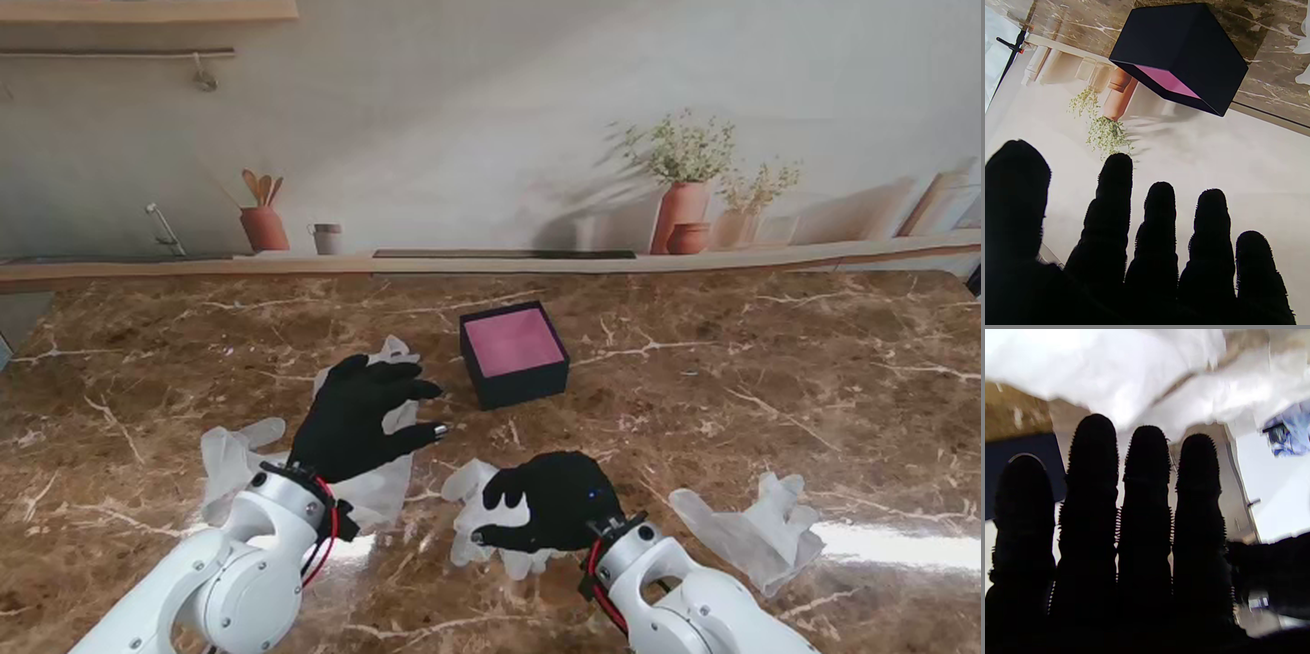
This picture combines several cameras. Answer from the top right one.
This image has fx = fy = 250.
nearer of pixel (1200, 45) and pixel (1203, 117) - Pixel (1200, 45).
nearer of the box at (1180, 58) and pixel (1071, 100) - The box at (1180, 58).
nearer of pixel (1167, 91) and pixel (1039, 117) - Pixel (1167, 91).
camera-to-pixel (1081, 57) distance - 845mm.
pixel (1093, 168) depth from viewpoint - 773mm.
